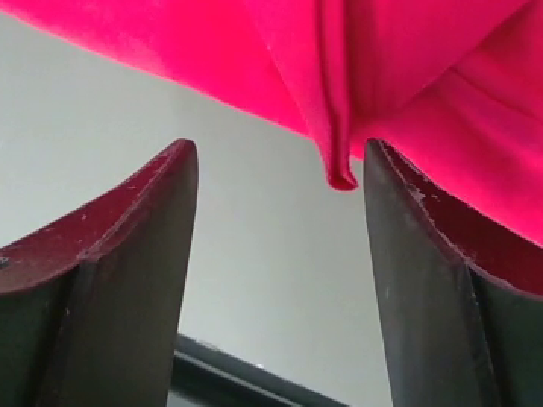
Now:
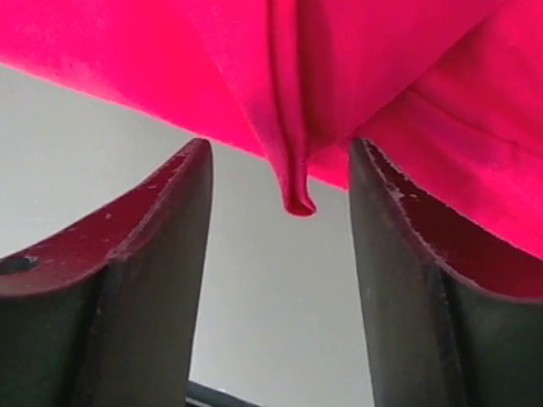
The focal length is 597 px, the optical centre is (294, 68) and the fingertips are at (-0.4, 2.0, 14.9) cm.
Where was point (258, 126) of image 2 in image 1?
[304, 104]
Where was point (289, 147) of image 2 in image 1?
[334, 125]
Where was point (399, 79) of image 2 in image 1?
[442, 60]
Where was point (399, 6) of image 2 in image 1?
out of view
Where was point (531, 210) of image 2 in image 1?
out of view
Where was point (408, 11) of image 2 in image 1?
out of view
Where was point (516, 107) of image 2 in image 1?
out of view
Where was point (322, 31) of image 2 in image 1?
[368, 10]
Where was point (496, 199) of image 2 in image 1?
[536, 182]
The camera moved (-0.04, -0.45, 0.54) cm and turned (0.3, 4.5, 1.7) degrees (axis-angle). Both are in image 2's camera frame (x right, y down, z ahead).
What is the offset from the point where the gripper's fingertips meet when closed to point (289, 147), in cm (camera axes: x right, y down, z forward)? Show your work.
Match in image 1: (334, 125)
Lens distortion: small
Without the rotation = (334, 125) rotated by (-0.3, -4.5, -1.7) degrees = (289, 128)
Disparity in y = 128 - 147 = -19 px
Pixels from centre = 128 - 68 = 60 px
Depth = (focal length * move down - pixels from centre * move ahead) / disparity = (597 * (-0.45) - 60 * 0.54) / (-19) = (-268.65 - 32.4) / (-19) = -301.05 / (-19) = 15.8 cm
Right of the camera = (x - centre x) * depth / focal length = (289 - 294) * 15.8 / 597 = -0.1 cm
Down from the camera = (y - centre y) * depth / focal length = (147 - 68) * 15.8 / 597 = 2.1 cm
Offset = (right, down, depth) - fingertips = (-0.1, 2.1, 15.8) - (-0.4, 2.0, 14.9) = (0.3, 0.1, 0.9) cm
If I closed now, would that point be between the fingertips? maybe
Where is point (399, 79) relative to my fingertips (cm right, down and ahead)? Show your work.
Match in image 1: (442, 60)
Lens distortion: small
Without the rotation = (442, 60) rotated by (-0.3, -4.5, -1.7) degrees = (393, 60)
Disparity in y = 60 - 79 = -19 px
Pixels from centre = 60 - 68 = -8 px
Depth = (focal length * move down - pixels from centre * move ahead) / disparity = (597 * (-0.45) - (-8) * 0.54) / (-19) = (-268.65 - (-4.32)) / (-19) = -264.33 / (-19) = 13.9 cm
Right of the camera = (x - centre x) * depth / focal length = (399 - 294) * 13.9 / 597 = 2.4 cm
Down from the camera = (y - centre y) * depth / focal length = (79 - 68) * 13.9 / 597 = 0.3 cm
Offset = (right, down, depth) - fingertips = (2.4, 0.3, 13.9) - (-0.4, 2.0, 14.9) = (2.8, -1.7, -1.0) cm
If I closed now, would that point be between the fingertips? no
